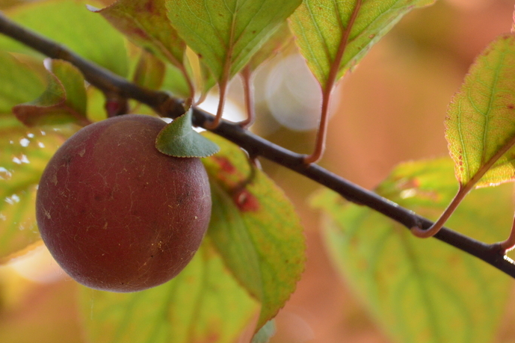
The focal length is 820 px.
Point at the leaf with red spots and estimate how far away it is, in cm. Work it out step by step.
Location: (254, 228)
Edges: (215, 134), (282, 306)
Size in the image = √((282 − 215)² + (306 − 134)²) = 185 px
True size ≈ 3.4 cm
Distance = focal length × true size ÷ size in the image = 820 × 3.4 ÷ 185 = 15.1 cm
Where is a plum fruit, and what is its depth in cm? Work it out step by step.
Location: (122, 205)
Edges: (72, 137), (172, 277)
Size in the image = √((172 − 72)² + (277 − 137)²) = 172 px
True size ≈ 2.8 cm
Distance = focal length × true size ÷ size in the image = 820 × 2.8 ÷ 172 = 13.3 cm
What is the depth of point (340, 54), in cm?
14.4
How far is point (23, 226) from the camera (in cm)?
17.1
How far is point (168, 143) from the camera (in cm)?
12.8
